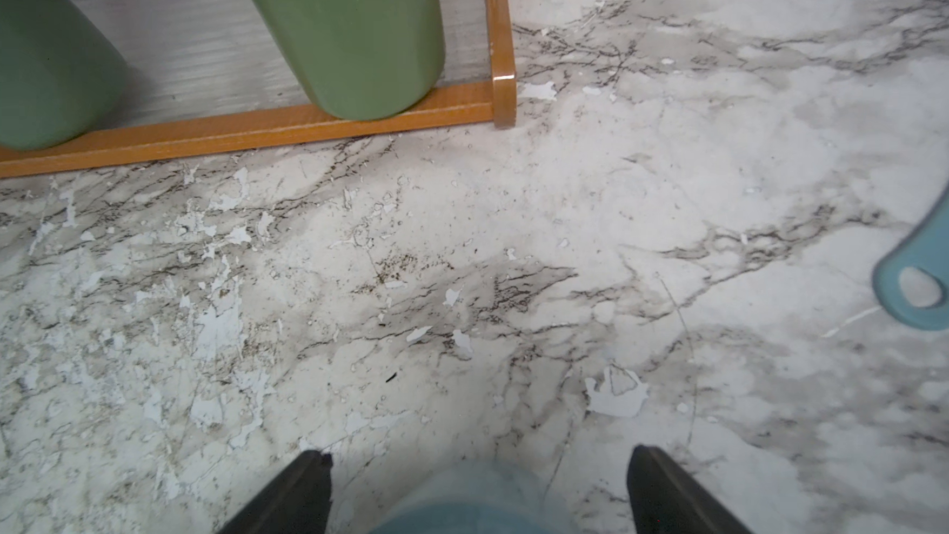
the straddled green canister at [347, 0] sideways correction ... 5.0 cm to the left.
the straddled green canister at [347, 0] up/down offset (gripper frame) ... 10.9 cm up.
the straddled green canister at [347, 0] depth estimate ... 13.0 cm.
